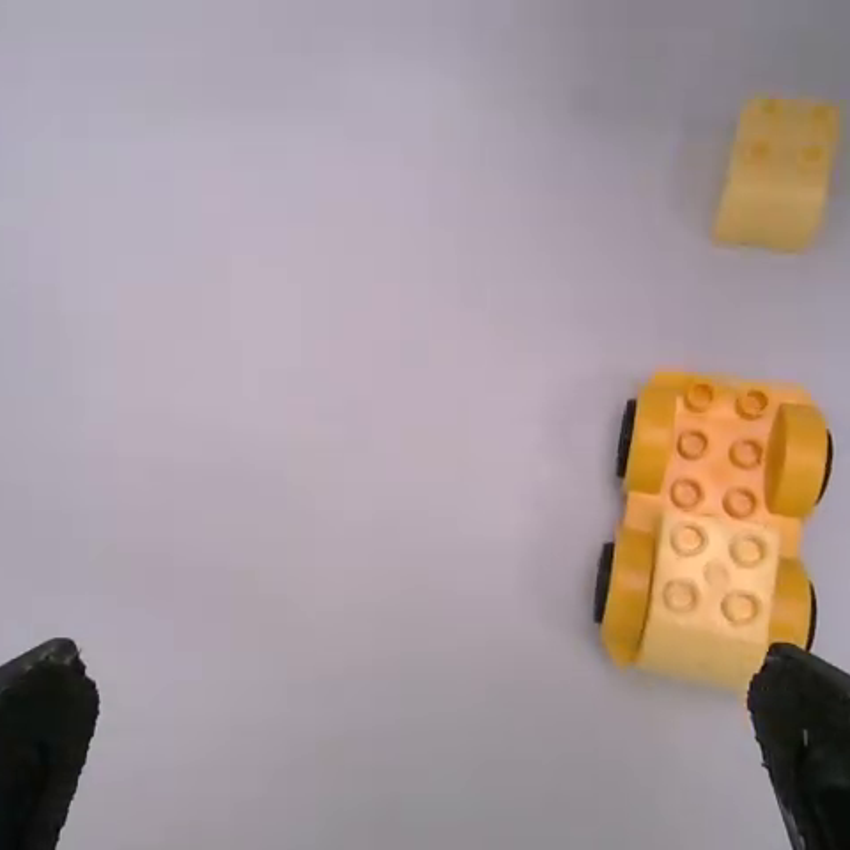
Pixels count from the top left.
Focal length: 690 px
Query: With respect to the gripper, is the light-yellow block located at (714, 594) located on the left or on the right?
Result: right
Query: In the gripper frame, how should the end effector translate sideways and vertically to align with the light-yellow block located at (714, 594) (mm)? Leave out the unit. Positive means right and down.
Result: 83, 53
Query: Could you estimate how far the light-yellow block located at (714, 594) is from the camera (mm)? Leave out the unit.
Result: 193
